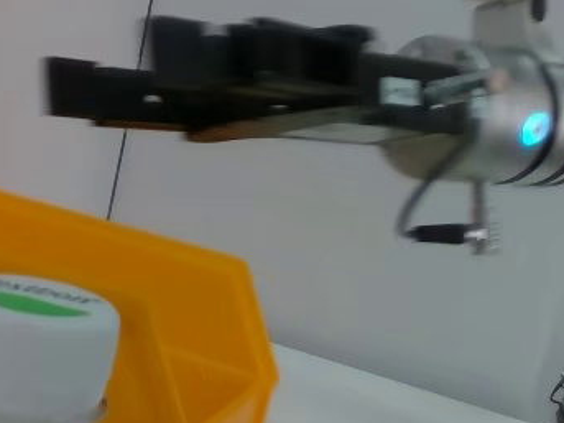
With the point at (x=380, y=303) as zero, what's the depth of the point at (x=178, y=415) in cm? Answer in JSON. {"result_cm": -43.3}
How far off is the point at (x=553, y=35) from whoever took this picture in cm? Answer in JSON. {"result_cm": 81.6}
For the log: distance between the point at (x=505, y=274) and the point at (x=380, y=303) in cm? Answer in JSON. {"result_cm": 10.7}
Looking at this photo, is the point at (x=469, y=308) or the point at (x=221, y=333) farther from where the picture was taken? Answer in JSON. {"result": "point at (x=469, y=308)"}
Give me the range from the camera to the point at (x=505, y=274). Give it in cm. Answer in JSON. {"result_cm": 83.9}
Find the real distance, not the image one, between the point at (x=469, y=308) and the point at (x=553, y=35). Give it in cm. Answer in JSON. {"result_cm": 23.1}
